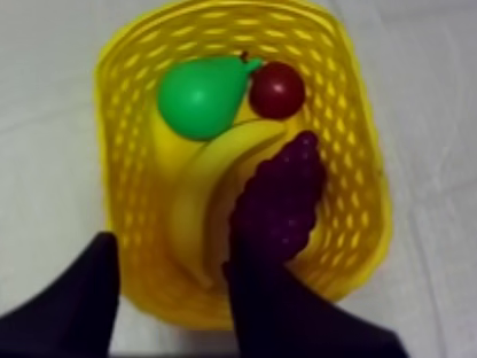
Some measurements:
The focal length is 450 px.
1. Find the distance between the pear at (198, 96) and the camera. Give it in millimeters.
332 millimeters.
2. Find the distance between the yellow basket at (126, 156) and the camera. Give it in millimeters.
310 millimeters.
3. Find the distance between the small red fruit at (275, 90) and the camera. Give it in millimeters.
346 millimeters.
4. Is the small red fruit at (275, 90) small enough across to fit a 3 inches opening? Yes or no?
Yes.
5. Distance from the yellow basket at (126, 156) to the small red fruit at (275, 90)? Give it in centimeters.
12.8 centimeters.
